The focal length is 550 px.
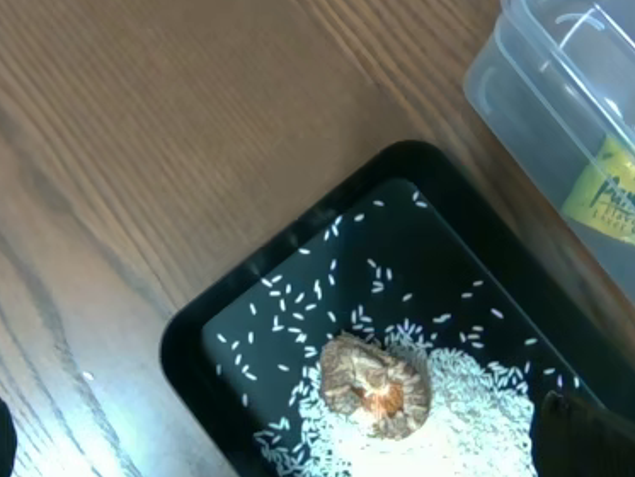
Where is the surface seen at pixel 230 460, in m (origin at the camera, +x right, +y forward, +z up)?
(-0.046, 0.288, -0.116)

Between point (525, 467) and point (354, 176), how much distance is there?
18.9 cm

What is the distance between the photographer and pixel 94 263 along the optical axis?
12.46 inches

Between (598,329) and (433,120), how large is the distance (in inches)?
6.00

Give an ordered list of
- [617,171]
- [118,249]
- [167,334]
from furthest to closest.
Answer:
[118,249] > [167,334] > [617,171]

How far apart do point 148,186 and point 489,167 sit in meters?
0.209

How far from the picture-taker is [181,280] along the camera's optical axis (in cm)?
32.0

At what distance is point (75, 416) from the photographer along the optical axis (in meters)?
0.302

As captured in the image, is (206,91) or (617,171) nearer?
(617,171)

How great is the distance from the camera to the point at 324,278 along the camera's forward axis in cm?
32.5

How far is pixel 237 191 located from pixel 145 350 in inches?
4.21

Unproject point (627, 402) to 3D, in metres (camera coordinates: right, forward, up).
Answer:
(0.170, 0.319, -0.091)

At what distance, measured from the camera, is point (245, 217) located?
12.99 inches

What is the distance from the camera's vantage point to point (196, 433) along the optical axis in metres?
0.307

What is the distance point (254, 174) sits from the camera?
13.18 inches

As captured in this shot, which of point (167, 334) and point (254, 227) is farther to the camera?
point (254, 227)

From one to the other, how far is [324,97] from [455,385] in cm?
18.9

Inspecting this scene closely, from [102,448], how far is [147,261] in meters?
0.107

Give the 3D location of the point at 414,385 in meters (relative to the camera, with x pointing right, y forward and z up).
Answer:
(0.051, 0.301, -0.078)

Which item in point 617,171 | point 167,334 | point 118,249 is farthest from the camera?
point 118,249

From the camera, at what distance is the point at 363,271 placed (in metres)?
0.328

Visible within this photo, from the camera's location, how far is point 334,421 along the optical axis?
0.312 m

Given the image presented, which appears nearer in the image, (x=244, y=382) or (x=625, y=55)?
(x=244, y=382)
